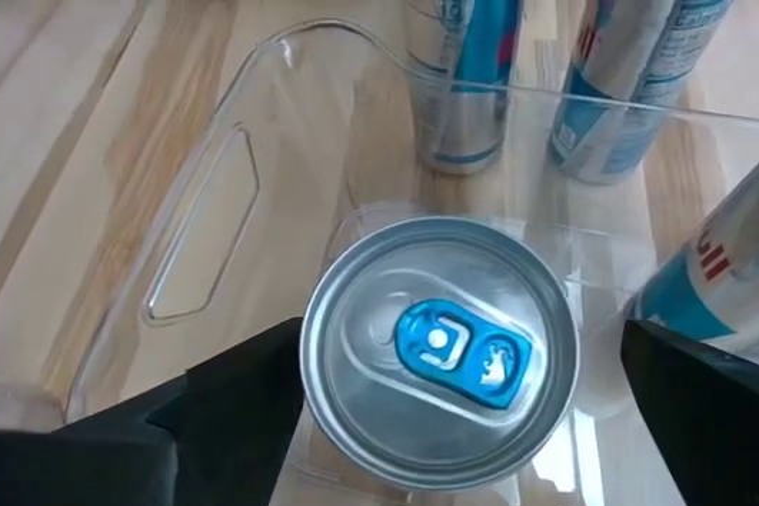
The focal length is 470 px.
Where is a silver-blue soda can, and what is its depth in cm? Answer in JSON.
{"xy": [643, 36], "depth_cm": 18.0}
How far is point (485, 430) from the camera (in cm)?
8.3
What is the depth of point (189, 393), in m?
0.068
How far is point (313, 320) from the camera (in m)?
0.088
